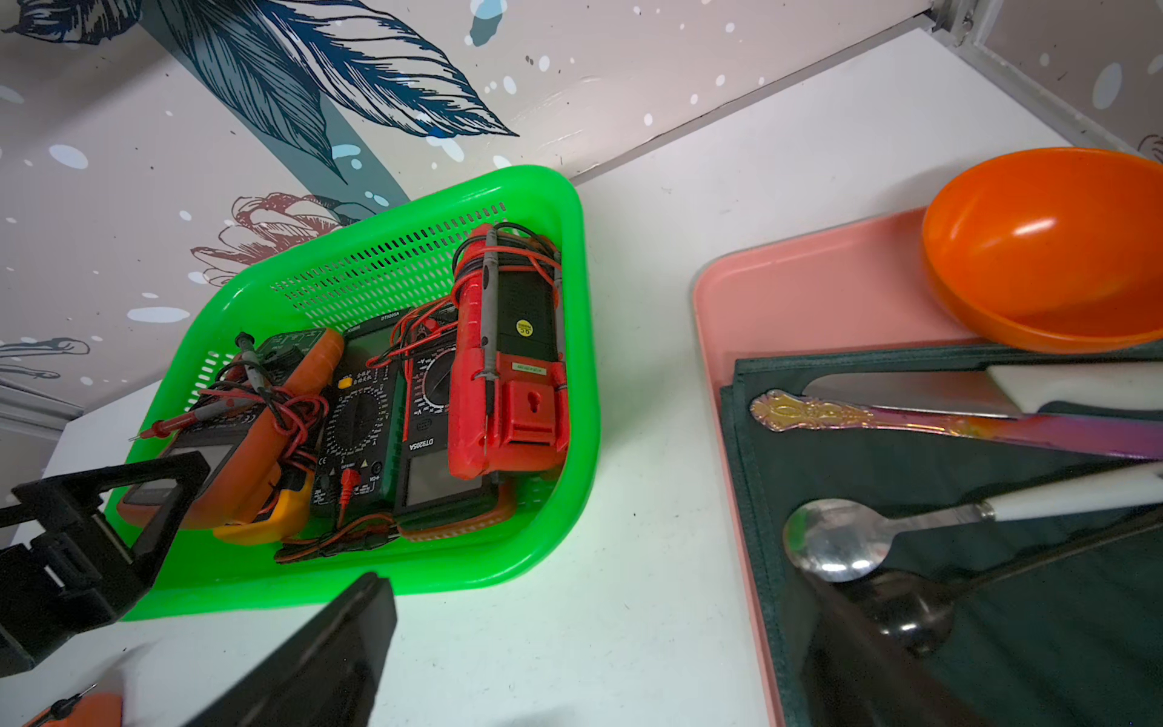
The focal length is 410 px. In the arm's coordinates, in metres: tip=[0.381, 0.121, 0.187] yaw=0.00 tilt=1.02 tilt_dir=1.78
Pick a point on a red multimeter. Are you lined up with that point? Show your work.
Red multimeter: pixel (510, 378)
Going straight down, the gripper lands at: (679, 604)
Offset right in the image ≈ -0.085 m
Offset up in the image ≈ 0.116 m
Image right, in the arm's axes = (cos(yaw), sin(yaw)) = (cos(0.00), sin(0.00)) = (1.000, 0.000)
Image up, in the arm's axes = (-sin(yaw), cos(yaw)) = (0.000, 1.000)
Move = offset right * image right + offset up * image up = -0.085 * (1.000, 0.000) + 0.116 * (0.000, 1.000) = (-0.085, 0.116) m
New position = tip + move = (0.381, 0.121) + (-0.085, 0.116) = (0.296, 0.237) m
Length of the move = sqrt((-0.085)^2 + 0.116^2) = 0.144 m
Lined up (within 0.02 m)? 0.144 >= 0.02, so no
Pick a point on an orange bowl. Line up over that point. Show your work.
Orange bowl: pixel (1044, 252)
Going straight down, the gripper lands at: (679, 604)
Offset right in the image ≈ 0.223 m
Offset up in the image ≈ 0.160 m
Image right, in the arm's axes = (cos(yaw), sin(yaw)) = (cos(0.00), sin(0.00)) = (1.000, 0.000)
Image up, in the arm's axes = (-sin(yaw), cos(yaw)) = (0.000, 1.000)
Move = offset right * image right + offset up * image up = 0.223 * (1.000, 0.000) + 0.160 * (0.000, 1.000) = (0.223, 0.160) m
New position = tip + move = (0.381, 0.121) + (0.223, 0.160) = (0.604, 0.281) m
Length of the move = sqrt(0.223^2 + 0.160^2) = 0.274 m
Lined up to begin with (within 0.02 m)? 0.274 >= 0.02, so no
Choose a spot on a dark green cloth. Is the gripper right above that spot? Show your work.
Dark green cloth: pixel (1037, 630)
Going straight down, the gripper lands at: (679, 604)
Offset right in the image ≈ 0.160 m
Offset up in the image ≈ -0.009 m
Image right, in the arm's axes = (cos(yaw), sin(yaw)) = (cos(0.00), sin(0.00)) = (1.000, 0.000)
Image up, in the arm's axes = (-sin(yaw), cos(yaw)) = (0.000, 1.000)
Move = offset right * image right + offset up * image up = 0.160 * (1.000, 0.000) + (-0.009) * (0.000, 1.000) = (0.160, -0.009) m
New position = tip + move = (0.381, 0.121) + (0.160, -0.009) = (0.541, 0.112) m
Length of the move = sqrt(0.160^2 + (-0.009)^2) = 0.160 m
Lined up (within 0.02 m)? 0.160 >= 0.02, so no
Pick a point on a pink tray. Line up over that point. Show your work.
Pink tray: pixel (818, 283)
Going straight down, the gripper lands at: (679, 604)
Offset right in the image ≈ 0.120 m
Offset up in the image ≈ 0.189 m
Image right, in the arm's axes = (cos(yaw), sin(yaw)) = (cos(0.00), sin(0.00)) = (1.000, 0.000)
Image up, in the arm's axes = (-sin(yaw), cos(yaw)) = (0.000, 1.000)
Move = offset right * image right + offset up * image up = 0.120 * (1.000, 0.000) + 0.189 * (0.000, 1.000) = (0.120, 0.189) m
New position = tip + move = (0.381, 0.121) + (0.120, 0.189) = (0.501, 0.310) m
Length of the move = sqrt(0.120^2 + 0.189^2) = 0.224 m
Lined up to begin with (within 0.02 m)? 0.224 >= 0.02, so no
